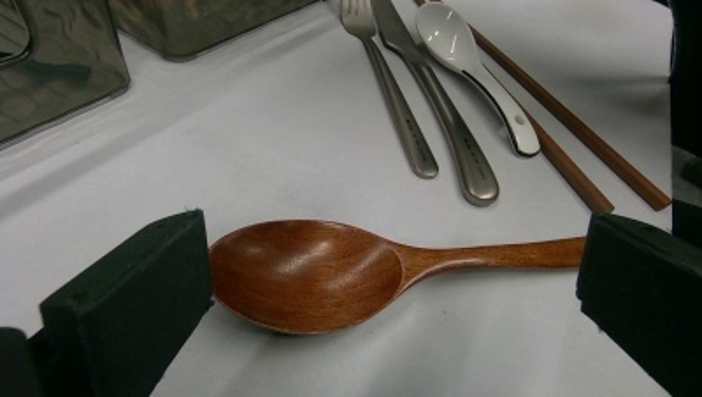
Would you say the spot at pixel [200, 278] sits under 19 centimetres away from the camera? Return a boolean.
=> true
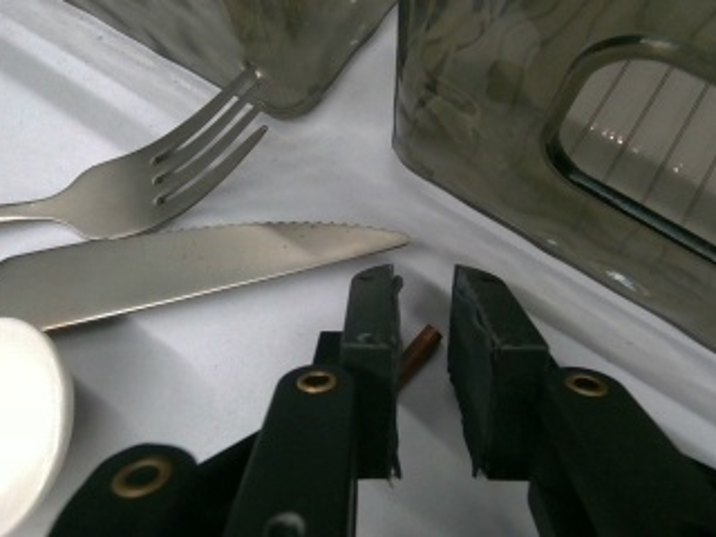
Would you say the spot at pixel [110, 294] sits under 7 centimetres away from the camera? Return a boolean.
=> false
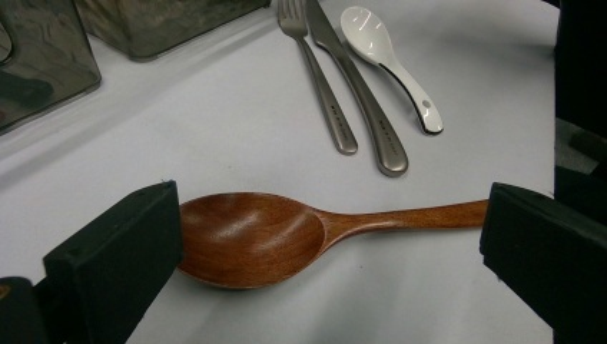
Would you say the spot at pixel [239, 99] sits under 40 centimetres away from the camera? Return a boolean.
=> true
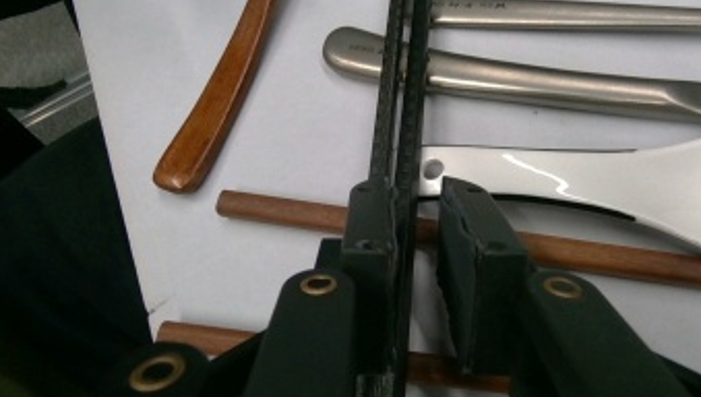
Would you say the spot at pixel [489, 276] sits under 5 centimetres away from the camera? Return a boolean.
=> false
